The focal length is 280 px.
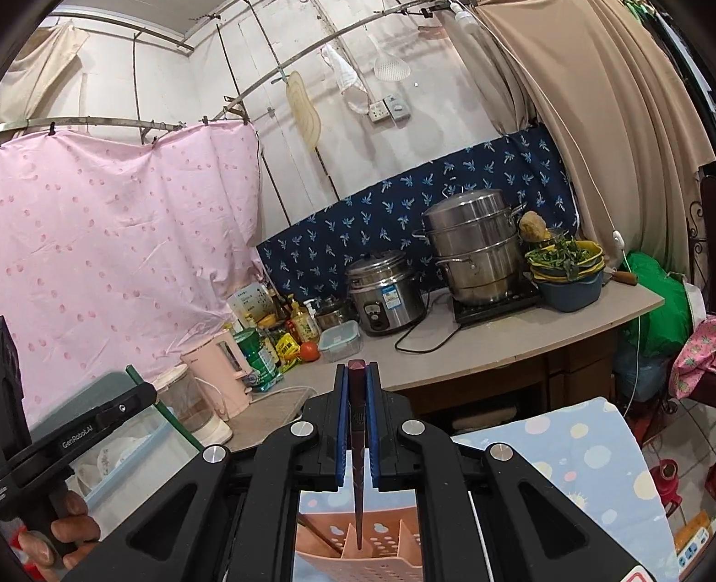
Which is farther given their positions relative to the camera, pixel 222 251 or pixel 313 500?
pixel 222 251

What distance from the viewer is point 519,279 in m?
0.776

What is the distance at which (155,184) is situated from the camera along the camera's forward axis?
0.864 m

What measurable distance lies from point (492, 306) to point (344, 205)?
732 millimetres

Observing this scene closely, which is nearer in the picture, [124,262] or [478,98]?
[124,262]

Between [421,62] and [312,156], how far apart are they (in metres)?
0.716

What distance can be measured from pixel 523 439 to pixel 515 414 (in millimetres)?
714

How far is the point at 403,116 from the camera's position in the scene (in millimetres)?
1076

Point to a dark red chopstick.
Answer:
(356,454)

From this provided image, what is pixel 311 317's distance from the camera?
1.201m

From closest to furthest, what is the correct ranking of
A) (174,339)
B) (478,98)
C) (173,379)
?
(173,379) < (174,339) < (478,98)

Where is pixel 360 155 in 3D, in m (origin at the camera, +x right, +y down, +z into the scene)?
(0.012, -0.625, 1.201)

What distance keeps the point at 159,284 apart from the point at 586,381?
143.7 centimetres

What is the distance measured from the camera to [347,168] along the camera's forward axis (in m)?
1.235

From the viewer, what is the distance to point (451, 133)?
1.070 m

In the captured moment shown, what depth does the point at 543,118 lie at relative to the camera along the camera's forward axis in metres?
0.756

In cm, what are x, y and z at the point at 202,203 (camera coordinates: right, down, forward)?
(-66.1, -37.8, 104.3)

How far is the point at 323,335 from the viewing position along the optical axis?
105.8 centimetres
